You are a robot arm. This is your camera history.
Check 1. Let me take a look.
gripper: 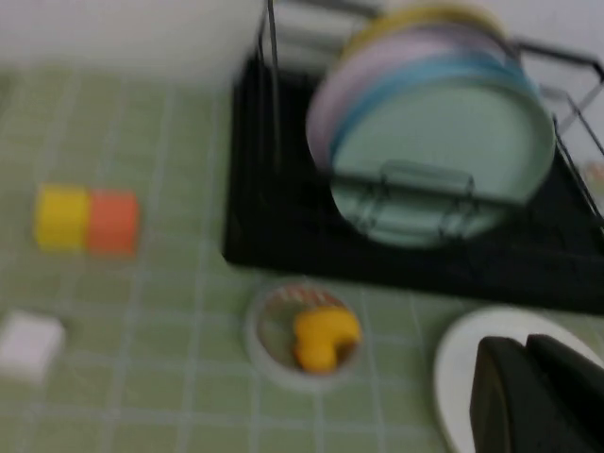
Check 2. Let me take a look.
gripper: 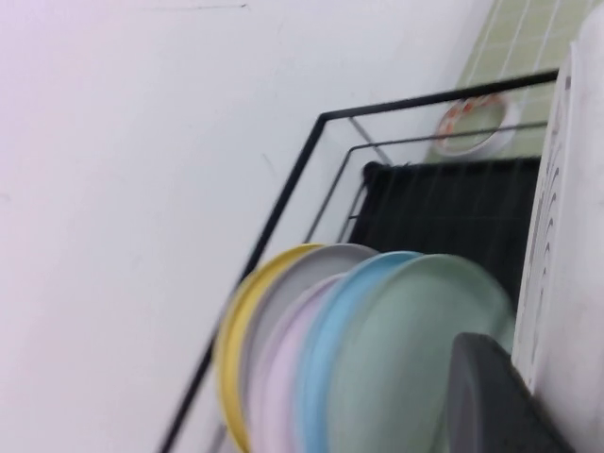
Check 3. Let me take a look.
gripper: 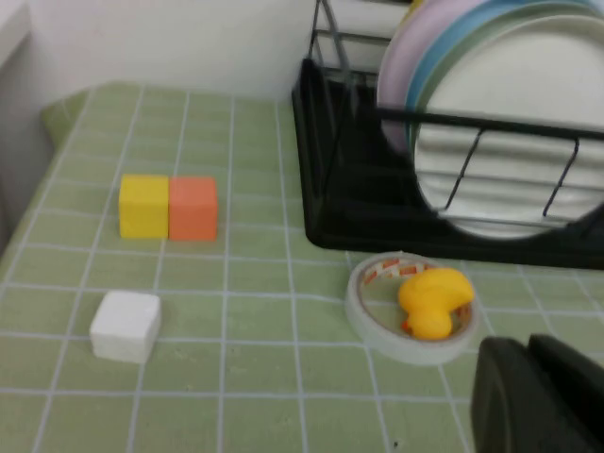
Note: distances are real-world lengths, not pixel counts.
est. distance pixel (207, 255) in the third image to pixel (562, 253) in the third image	0.302 m.
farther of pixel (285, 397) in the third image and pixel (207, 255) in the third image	Pixel (207, 255) in the third image.
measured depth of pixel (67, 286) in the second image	0.466 m.
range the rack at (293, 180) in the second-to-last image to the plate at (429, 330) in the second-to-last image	0.268 m.
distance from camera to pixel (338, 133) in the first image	0.503 m.
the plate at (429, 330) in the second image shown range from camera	0.388 m.
